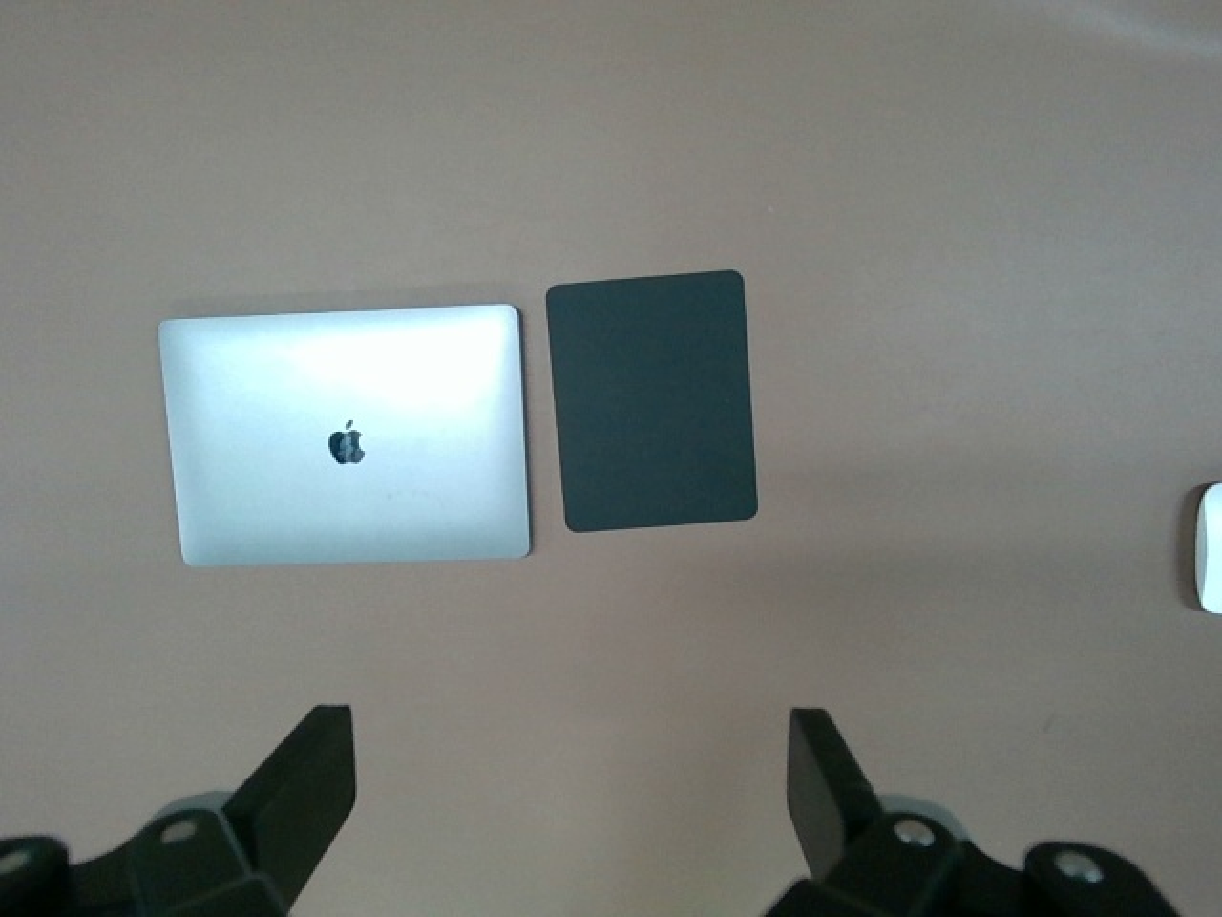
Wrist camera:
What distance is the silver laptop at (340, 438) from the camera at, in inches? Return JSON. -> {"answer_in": 25}
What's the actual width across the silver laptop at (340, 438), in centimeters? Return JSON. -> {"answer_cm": 21}
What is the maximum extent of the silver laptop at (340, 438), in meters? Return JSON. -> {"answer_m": 0.31}
